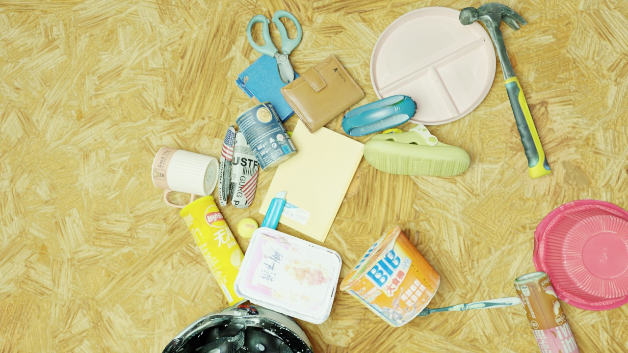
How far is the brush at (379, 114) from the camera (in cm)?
82.3
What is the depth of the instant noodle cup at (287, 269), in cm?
81.7
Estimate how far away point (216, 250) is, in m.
0.829
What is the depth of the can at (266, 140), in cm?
84.3
